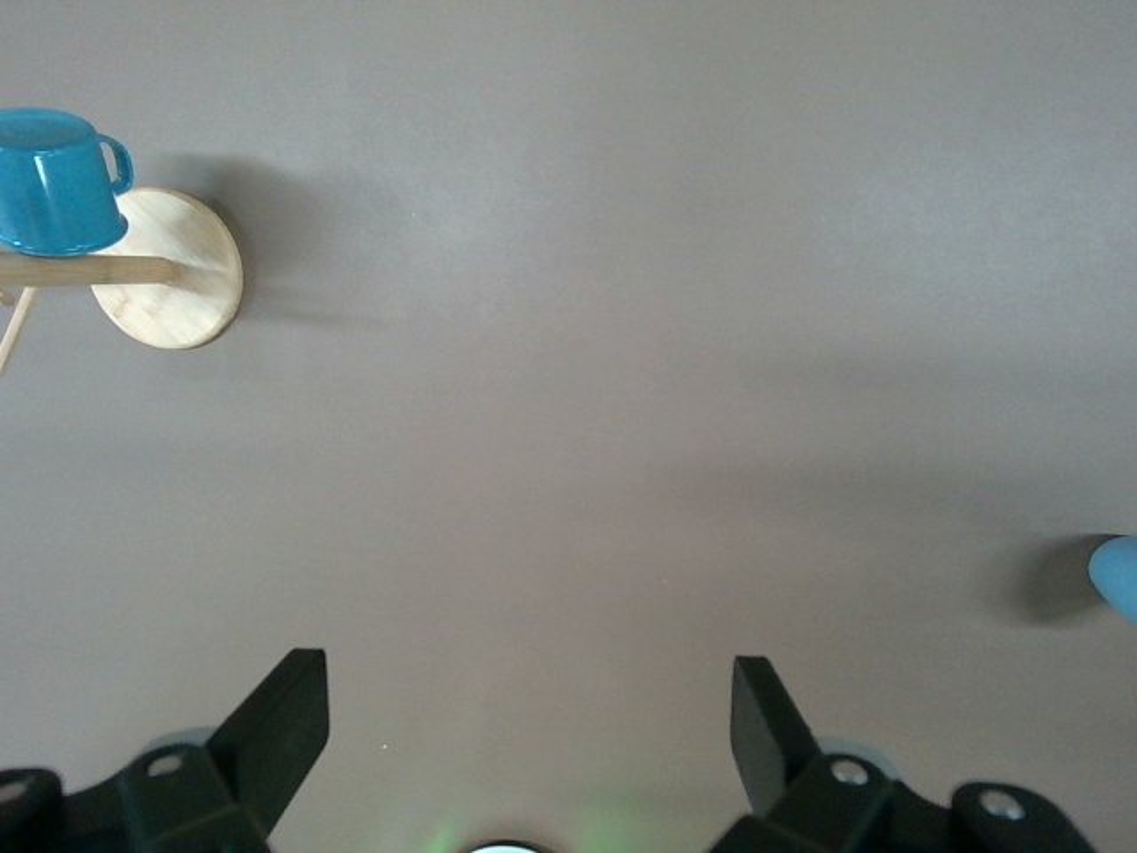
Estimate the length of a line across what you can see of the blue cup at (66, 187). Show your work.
True span ≈ 8.8 cm
Endpoints: (66, 114), (66, 255)
Span in the image = 255 - 114 = 141 px
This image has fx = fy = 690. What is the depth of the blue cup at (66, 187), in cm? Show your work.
Depth = focal length · true span / span in the image = 690 · 8.8 / 141 = 43.1 cm
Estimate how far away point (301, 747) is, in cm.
13.9
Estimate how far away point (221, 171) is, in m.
0.558
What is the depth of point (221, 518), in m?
0.628
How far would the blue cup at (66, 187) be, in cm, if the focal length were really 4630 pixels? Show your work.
Depth = focal length · true span / span in the image = 4630 · 8.8 / 141 = 289.0 cm
